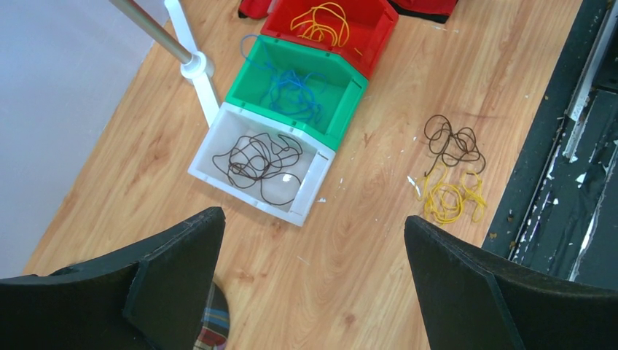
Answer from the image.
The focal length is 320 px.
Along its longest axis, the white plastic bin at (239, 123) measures 186 mm.
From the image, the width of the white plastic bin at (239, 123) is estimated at 120 mm.
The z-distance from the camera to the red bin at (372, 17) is 508 mm.
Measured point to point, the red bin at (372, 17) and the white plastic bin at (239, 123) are 275 mm apart.
